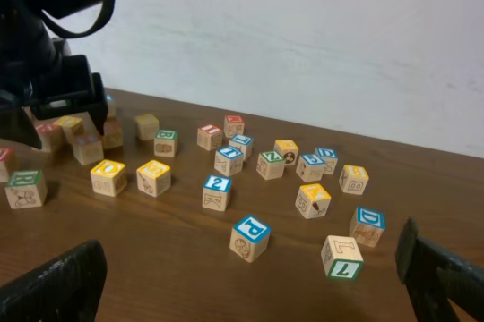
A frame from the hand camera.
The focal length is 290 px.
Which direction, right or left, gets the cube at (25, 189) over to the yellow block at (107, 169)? right
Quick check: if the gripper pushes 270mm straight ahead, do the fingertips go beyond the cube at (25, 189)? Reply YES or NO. YES
